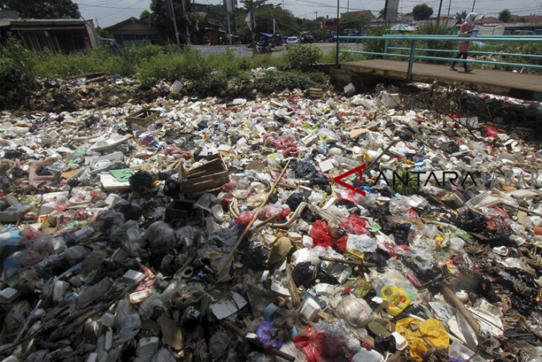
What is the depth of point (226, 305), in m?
2.29
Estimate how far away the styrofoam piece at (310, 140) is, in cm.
516.0
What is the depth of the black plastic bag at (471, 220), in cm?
301.0
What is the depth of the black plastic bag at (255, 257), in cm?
264.8
